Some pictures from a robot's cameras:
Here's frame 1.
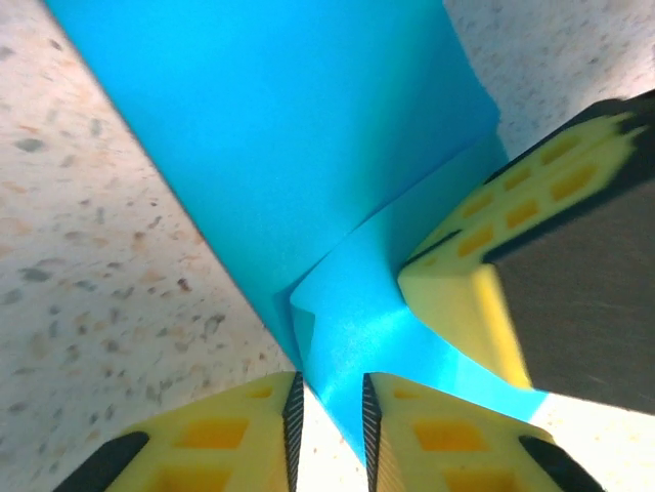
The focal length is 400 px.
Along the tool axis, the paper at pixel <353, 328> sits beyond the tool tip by two centimetres.
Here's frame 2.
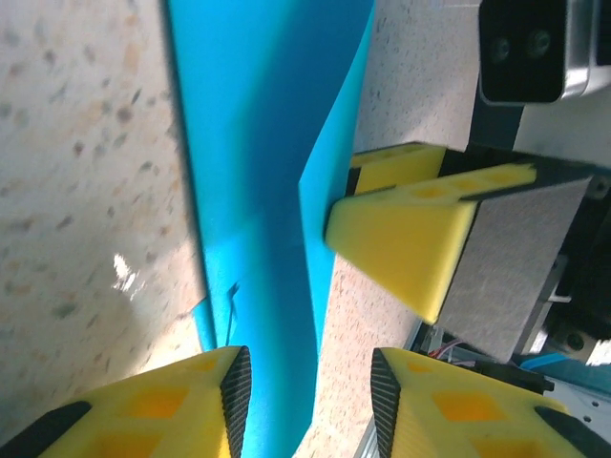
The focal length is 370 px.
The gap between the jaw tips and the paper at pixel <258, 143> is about six centimetres.
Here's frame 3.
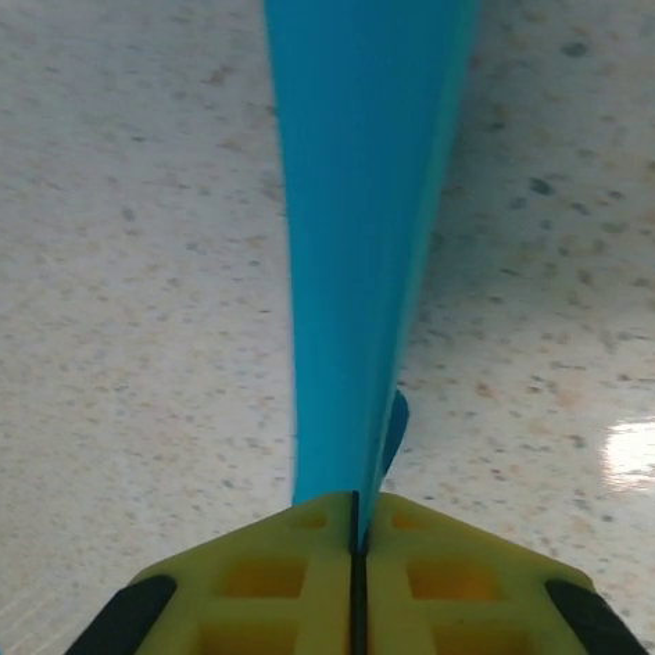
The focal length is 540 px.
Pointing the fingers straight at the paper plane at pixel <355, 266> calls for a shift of zero centimetres left and two centimetres up.
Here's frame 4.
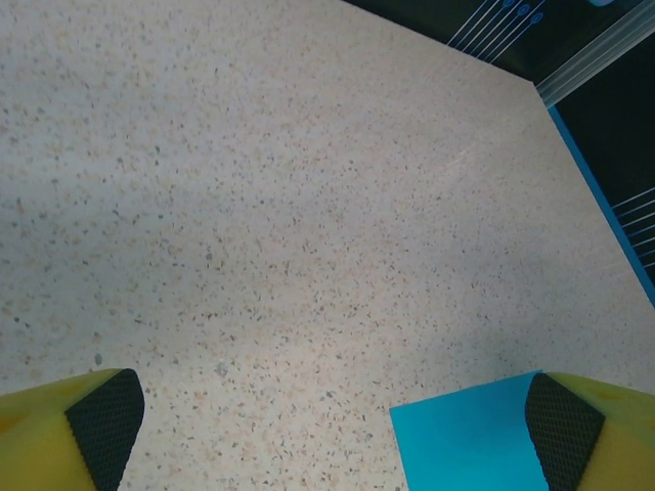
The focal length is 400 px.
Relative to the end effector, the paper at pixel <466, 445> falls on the right.
